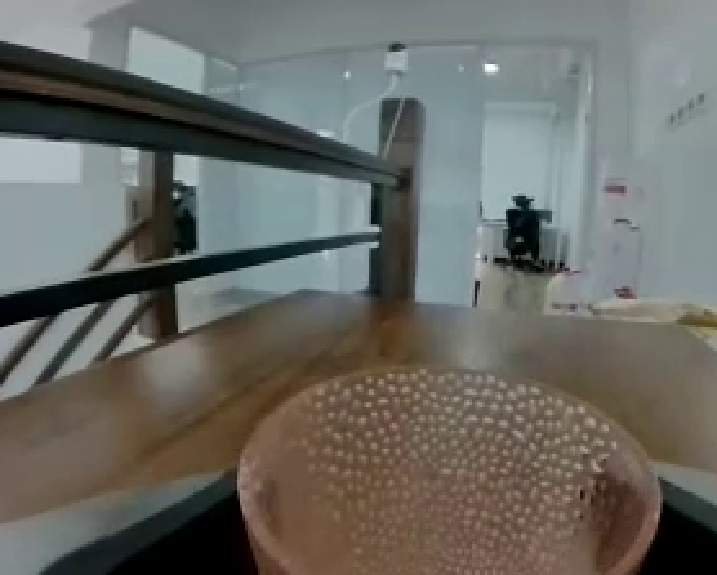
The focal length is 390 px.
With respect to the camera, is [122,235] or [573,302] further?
[573,302]

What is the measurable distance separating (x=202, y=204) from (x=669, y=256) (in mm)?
3994

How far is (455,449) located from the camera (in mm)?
102

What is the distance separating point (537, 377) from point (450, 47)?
3565mm

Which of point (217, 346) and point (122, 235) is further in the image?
point (122, 235)

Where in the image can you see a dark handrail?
(3, 78)

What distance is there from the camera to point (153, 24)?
2827mm

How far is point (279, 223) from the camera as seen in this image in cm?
405.8

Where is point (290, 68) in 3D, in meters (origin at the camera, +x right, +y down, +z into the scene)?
(-0.760, -2.225, 3.710)

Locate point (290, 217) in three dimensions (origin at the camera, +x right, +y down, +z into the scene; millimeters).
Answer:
(-709, -709, 4001)

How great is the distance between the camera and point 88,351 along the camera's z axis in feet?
6.137

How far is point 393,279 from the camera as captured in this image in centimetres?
142.6

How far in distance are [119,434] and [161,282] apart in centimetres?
29.0

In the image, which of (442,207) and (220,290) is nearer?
(442,207)

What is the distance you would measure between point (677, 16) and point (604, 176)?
1.139 meters

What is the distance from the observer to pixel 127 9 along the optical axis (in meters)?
2.549

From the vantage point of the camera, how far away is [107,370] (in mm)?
351

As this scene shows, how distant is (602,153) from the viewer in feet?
8.575
